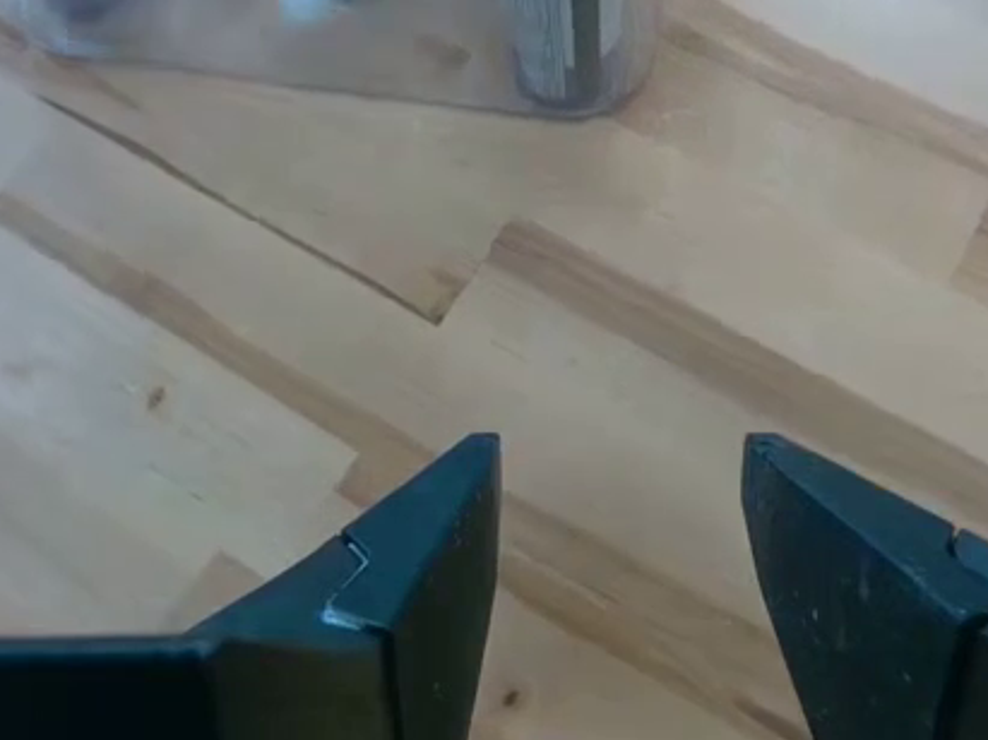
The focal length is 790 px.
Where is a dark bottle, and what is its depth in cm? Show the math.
Pixel: (585, 1)
Opposite edges: (506, 12), (623, 12)
Size in pixels = 623 - 506 = 117 px
True size ~ 3.3 cm
Distance from the camera = focal length * true size / size in pixels = 790 * 3.3 / 117 = 22.3 cm
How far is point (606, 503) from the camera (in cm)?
22.5
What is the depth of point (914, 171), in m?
0.249
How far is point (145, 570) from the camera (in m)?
0.225
